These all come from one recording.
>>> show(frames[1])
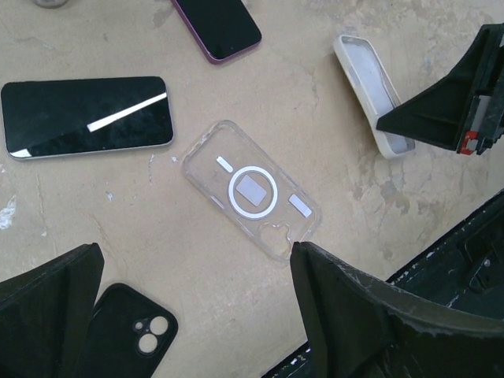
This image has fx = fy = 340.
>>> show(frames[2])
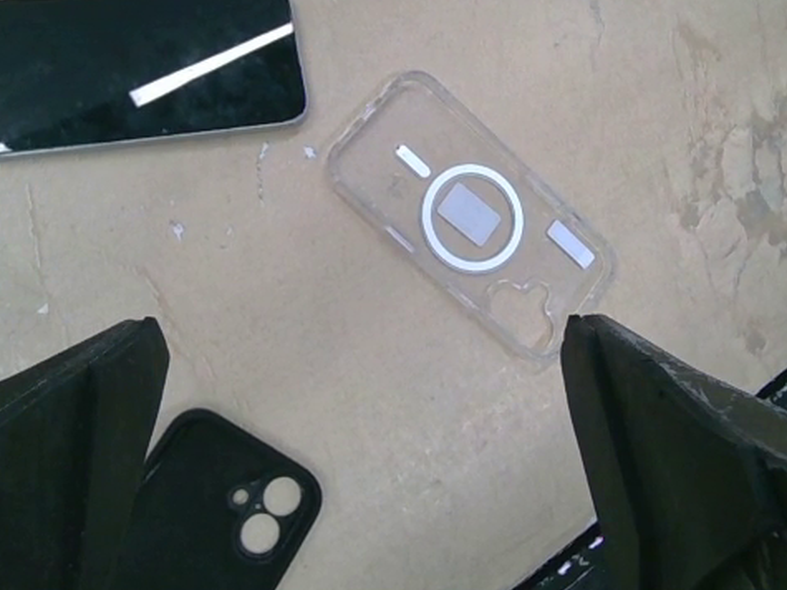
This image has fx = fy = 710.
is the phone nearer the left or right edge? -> Left.
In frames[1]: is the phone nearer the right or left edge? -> Left.
